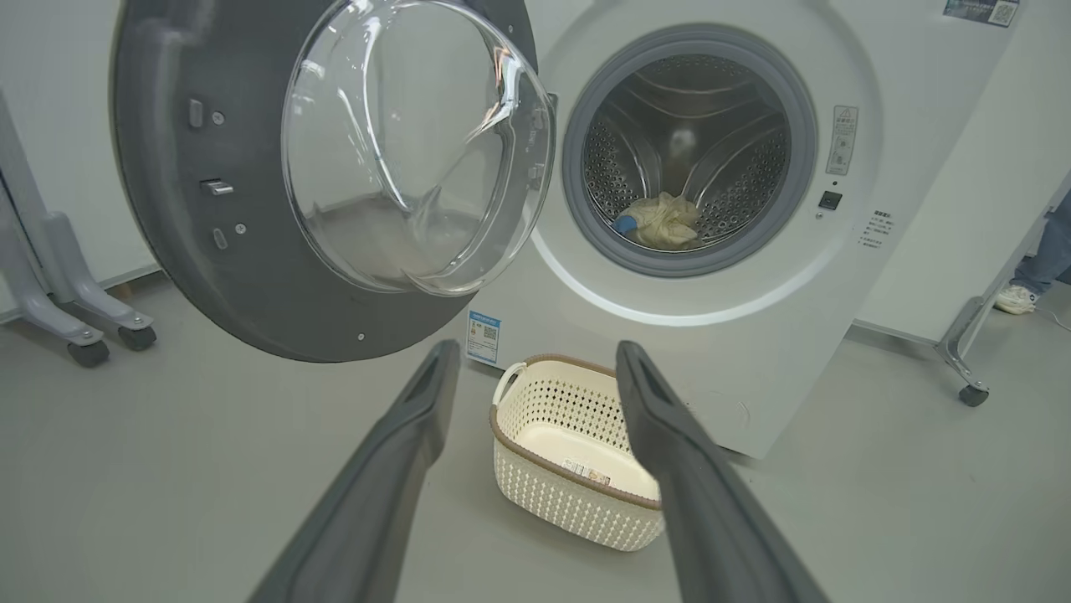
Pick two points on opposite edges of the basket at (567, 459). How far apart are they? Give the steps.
Physical span ≈ 28.2 cm
Opposite edges: (528, 359), (601, 544)
Span in pixels = sqrt((601 - 528)^2 + (544 - 359)^2) = 199 px
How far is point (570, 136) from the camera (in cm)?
60.2
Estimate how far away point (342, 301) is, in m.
0.395
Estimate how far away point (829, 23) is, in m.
0.442
